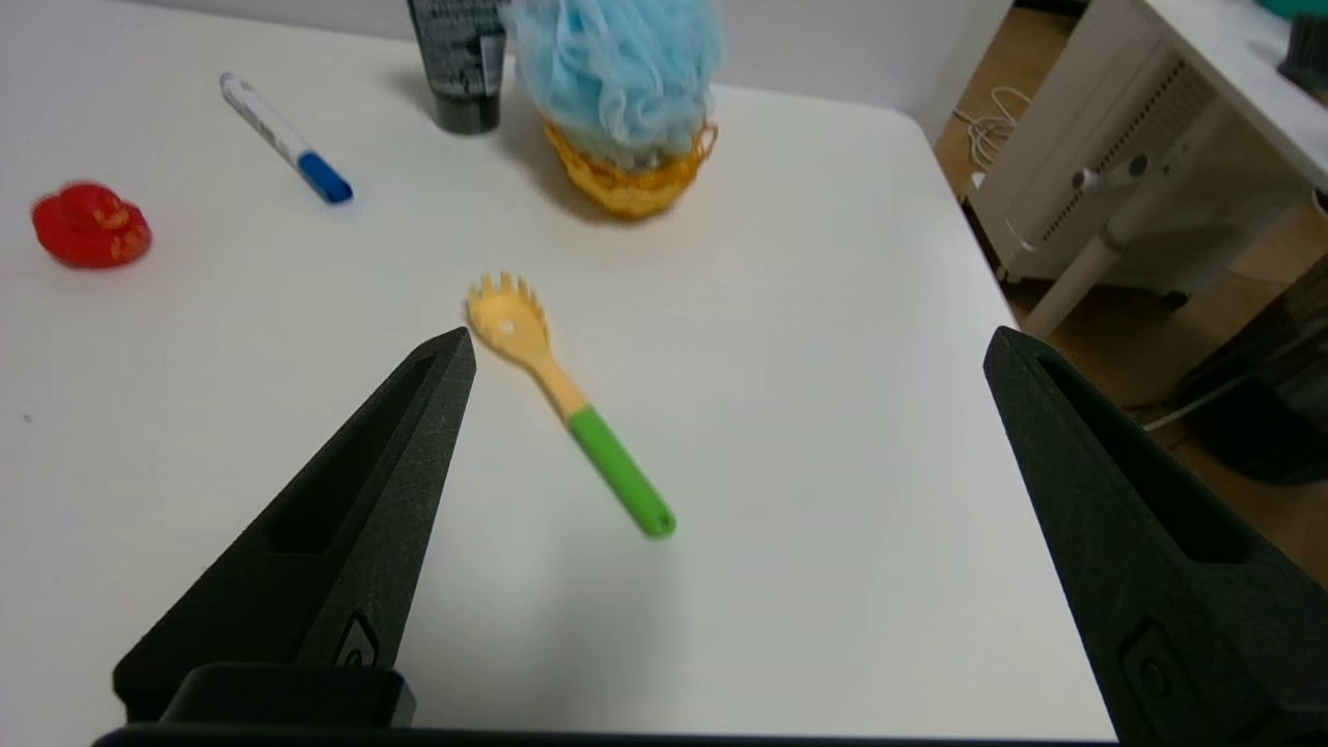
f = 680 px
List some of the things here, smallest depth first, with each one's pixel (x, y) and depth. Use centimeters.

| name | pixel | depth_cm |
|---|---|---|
| red rubber duck | [85, 224] | 34.0 |
| white desk | [218, 237] | 39.0 |
| yellow wicker basket | [626, 195] | 43.0 |
| black tube | [462, 43] | 43.8 |
| blue marker | [244, 99] | 45.3 |

